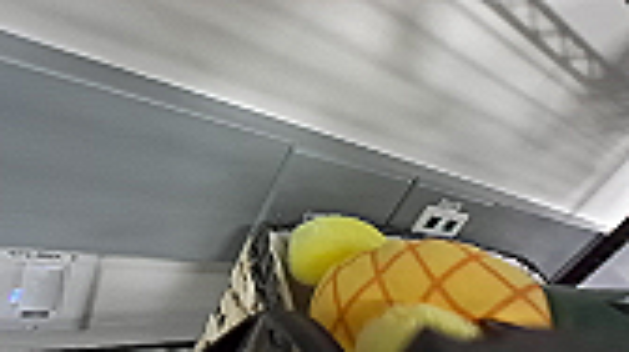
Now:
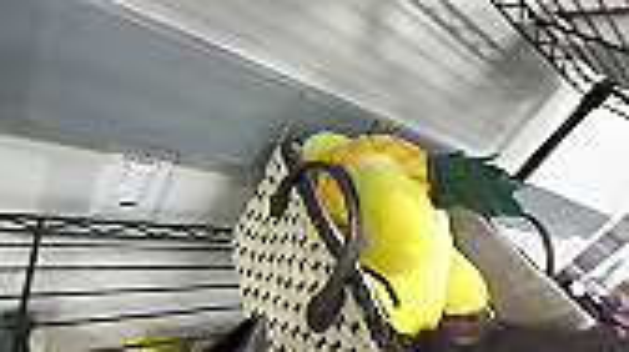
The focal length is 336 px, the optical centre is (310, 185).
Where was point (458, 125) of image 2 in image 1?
[532, 170]
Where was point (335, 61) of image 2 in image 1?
[348, 91]
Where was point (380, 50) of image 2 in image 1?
[419, 70]
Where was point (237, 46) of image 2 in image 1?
[179, 75]
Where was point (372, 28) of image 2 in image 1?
[407, 36]
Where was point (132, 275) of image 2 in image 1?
out of view
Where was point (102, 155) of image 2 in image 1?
out of view
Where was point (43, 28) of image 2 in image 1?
out of view
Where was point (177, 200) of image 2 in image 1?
[116, 299]
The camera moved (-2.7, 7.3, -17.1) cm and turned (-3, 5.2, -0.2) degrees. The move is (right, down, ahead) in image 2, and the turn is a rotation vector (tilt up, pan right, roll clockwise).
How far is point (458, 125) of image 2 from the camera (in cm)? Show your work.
Match in image 1: (532, 170)
Lens distortion: small
Corrected for the turn = (532, 170) rotated by (3, -5.2, 0.2) degrees = (491, 154)
Disparity in x = 491 - 458 = 33 px
Pixels from centre = 491 - 310 = 181 px
Depth = (focal length * move right - pixels from centre * move ahead) / disparity = (336 * (-2.7) - 181 * (-17.1)) / 33 = (-907.2 - (-3095.1)) / 33 = 2187.9 / 33 = 66.3 cm
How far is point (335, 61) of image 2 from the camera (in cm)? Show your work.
Match in image 1: (348, 91)
Lens distortion: small
Corrected for the turn = (348, 91) rotated by (3, -5.2, 0.2) degrees = (318, 72)
Disparity in x = 318 - 335 = -17 px
Pixels from centre = 318 - 310 = 8 px
Depth = (focal length * move right - pixels from centre * move ahead) / disparity = (336 * (-2.7) - 8 * (-17.1)) / (-17) = (-907.2 - (-136.8)) / (-17) = -770.4 / (-17) = 45.3 cm
